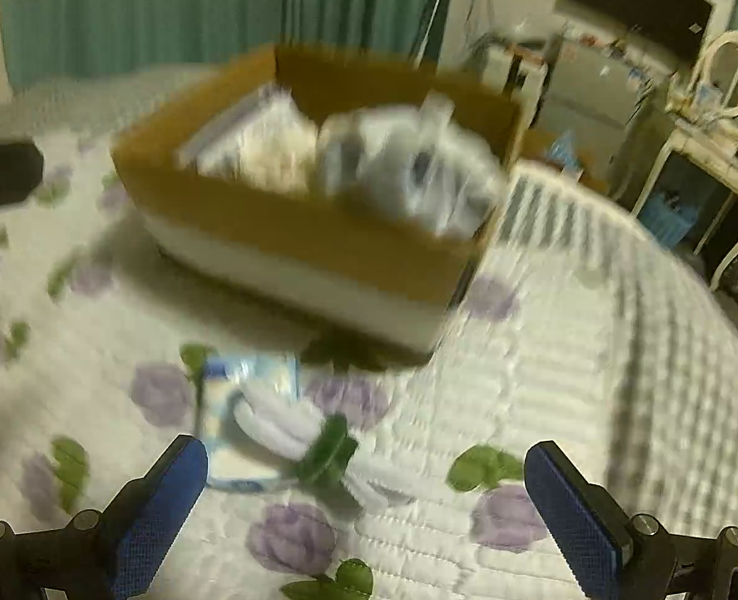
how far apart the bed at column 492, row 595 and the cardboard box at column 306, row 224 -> ~19.4 cm
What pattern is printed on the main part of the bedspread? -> It has purple flowers with green leaves on a white background.
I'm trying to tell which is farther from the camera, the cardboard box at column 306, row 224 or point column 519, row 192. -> Point column 519, row 192 is further away.
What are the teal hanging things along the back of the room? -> Curtains
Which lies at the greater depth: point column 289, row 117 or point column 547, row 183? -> The more distant is point column 547, row 183.
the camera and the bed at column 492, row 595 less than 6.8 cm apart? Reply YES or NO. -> NO
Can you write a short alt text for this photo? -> A robot gripper reaches over a bed holding an open box and a white bundle tied in the middle, with furniture and curtains behind.
